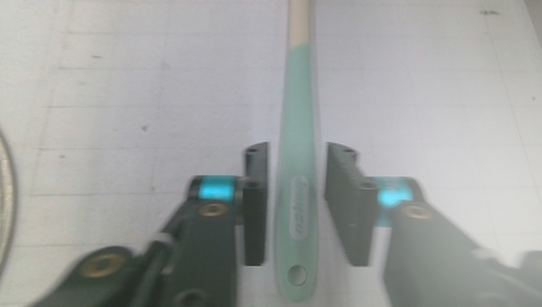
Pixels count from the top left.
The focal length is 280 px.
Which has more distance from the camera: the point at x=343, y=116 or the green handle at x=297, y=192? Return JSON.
{"answer": "point at x=343, y=116"}

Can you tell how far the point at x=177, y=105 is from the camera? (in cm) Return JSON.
{"answer_cm": 12.5}

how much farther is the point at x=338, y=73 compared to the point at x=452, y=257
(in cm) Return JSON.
{"answer_cm": 8.1}

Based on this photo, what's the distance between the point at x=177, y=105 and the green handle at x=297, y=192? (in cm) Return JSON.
{"answer_cm": 6.9}

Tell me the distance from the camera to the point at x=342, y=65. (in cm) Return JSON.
{"answer_cm": 13.5}

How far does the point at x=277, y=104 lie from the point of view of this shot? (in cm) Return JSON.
{"answer_cm": 12.7}

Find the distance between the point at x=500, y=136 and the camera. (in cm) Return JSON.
{"answer_cm": 12.8}

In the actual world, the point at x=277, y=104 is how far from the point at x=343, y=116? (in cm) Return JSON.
{"answer_cm": 3.1}

